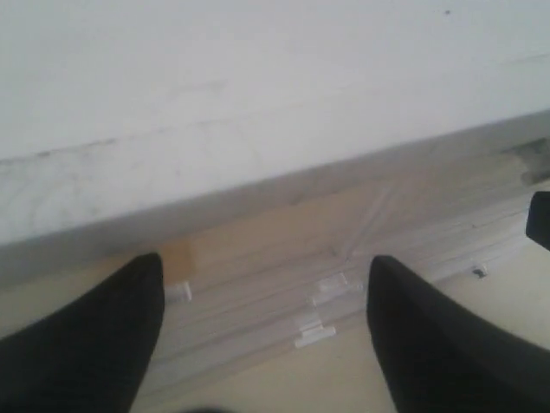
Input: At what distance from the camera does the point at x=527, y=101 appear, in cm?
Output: ~12.3cm
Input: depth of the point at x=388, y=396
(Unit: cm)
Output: ~30.4cm
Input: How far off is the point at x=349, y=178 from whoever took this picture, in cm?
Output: ~10.3cm
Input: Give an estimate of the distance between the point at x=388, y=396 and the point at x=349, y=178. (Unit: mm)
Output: ~252mm
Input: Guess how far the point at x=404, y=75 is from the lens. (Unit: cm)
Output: ~11.2cm
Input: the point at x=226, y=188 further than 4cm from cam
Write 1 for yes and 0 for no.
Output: 1
